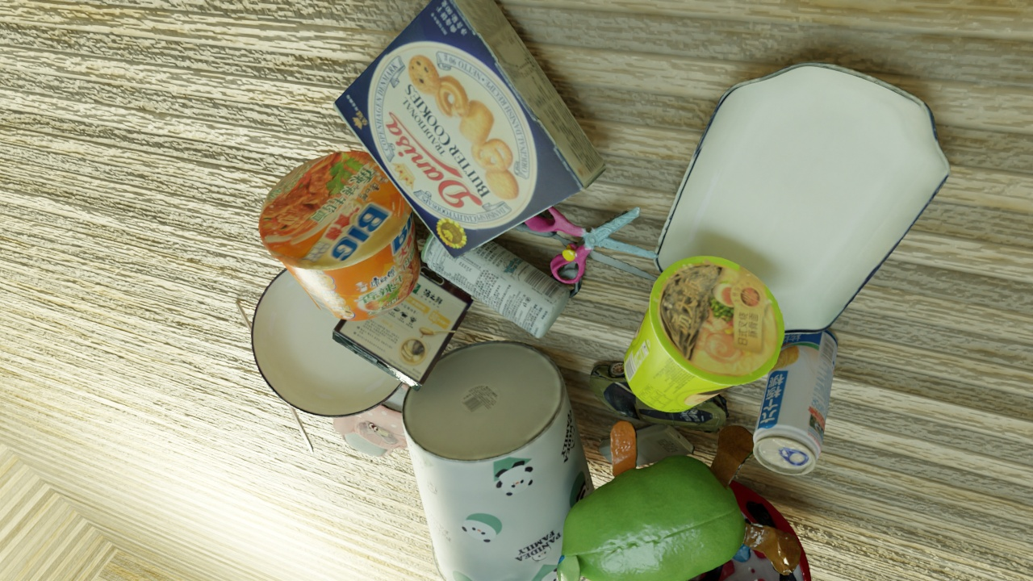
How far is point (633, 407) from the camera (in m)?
0.786
